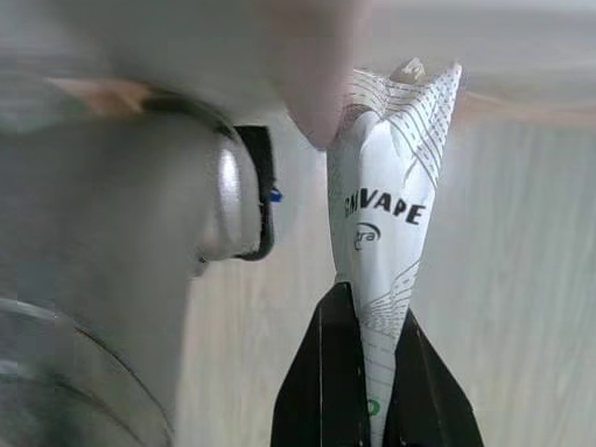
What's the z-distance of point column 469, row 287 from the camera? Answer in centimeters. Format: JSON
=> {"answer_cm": 63.9}
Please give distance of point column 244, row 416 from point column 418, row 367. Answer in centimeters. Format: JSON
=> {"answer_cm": 64.3}
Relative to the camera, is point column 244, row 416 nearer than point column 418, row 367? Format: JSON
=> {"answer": false}
